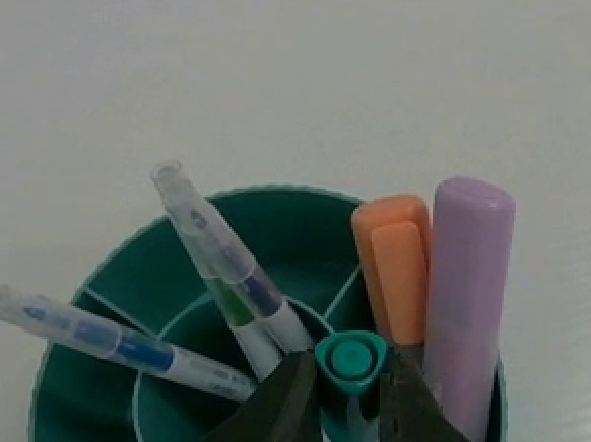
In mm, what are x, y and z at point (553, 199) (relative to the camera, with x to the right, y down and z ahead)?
(114, -9, 345)

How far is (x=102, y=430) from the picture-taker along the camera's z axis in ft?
0.903

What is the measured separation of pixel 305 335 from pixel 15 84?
257 mm

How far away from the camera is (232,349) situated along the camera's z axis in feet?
0.791

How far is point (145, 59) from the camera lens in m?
0.412

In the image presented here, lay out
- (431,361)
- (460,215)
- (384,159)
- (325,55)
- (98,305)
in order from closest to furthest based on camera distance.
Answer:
(460,215)
(431,361)
(98,305)
(384,159)
(325,55)

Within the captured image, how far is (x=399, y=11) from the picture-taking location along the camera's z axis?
1.298 ft

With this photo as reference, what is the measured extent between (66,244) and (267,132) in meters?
0.107

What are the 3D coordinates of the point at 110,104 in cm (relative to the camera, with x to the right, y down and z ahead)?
(-8.9, -5.6, 40.6)

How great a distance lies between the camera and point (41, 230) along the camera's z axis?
387 millimetres

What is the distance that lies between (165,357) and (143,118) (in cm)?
20.3

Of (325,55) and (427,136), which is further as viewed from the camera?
(325,55)

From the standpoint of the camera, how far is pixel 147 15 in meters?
0.422

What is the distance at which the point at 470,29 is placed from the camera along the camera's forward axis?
384 mm

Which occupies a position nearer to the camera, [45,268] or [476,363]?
[476,363]

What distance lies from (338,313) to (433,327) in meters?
0.034

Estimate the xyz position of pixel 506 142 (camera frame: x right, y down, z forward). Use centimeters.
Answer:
(9.7, -3.6, 35.9)

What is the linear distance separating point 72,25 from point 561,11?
0.246m

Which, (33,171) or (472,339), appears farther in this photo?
(33,171)

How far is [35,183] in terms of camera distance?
397 mm

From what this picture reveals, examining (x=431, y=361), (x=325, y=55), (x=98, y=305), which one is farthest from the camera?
(x=325, y=55)

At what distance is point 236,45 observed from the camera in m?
0.405

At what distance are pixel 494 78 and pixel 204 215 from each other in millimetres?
225
